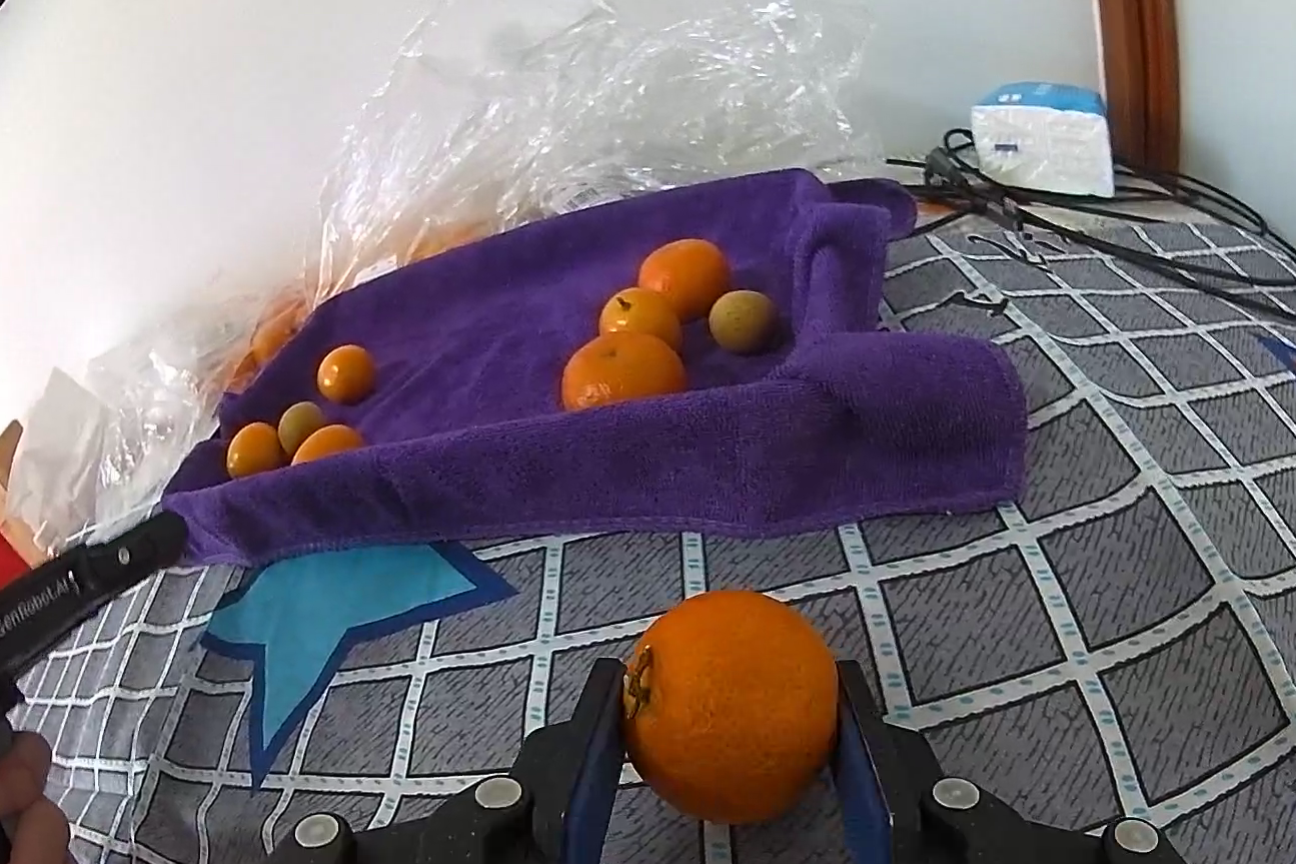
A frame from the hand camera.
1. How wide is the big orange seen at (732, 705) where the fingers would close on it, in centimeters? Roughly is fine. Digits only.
4
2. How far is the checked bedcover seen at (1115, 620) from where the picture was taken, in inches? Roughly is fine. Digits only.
5
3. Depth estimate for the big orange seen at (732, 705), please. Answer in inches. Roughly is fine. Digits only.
4
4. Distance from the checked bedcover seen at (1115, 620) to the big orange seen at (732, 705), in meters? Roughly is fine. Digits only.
0.09
